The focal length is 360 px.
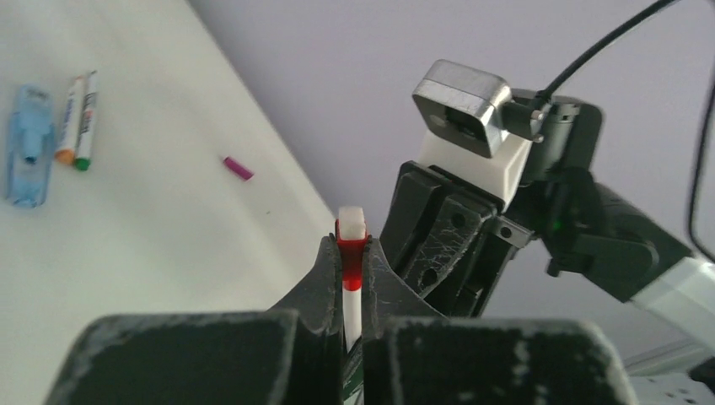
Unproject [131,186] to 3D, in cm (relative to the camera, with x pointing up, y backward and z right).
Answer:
(1.5, -32.8, -20.8)

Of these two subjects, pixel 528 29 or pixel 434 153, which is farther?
pixel 528 29

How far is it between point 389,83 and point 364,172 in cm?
16.7

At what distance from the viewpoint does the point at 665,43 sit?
516 mm

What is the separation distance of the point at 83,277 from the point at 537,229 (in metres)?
0.325

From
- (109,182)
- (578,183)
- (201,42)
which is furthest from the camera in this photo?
(201,42)

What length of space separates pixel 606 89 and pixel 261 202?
540mm

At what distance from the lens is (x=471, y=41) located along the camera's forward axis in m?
0.594

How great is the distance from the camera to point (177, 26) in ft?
1.786

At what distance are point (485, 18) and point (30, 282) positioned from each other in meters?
0.647

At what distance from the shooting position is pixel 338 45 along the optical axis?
2.160 feet

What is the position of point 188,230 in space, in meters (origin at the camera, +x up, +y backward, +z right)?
(-0.027, -0.357, -0.169)

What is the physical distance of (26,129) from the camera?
0.277m

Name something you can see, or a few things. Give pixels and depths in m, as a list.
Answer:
- light blue cap (30, 143): 0.274 m
- magenta cap (238, 168): 0.471 m

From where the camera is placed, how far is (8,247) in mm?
230

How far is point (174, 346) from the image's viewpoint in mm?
33

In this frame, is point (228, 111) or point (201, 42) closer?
point (228, 111)

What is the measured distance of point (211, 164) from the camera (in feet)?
1.436
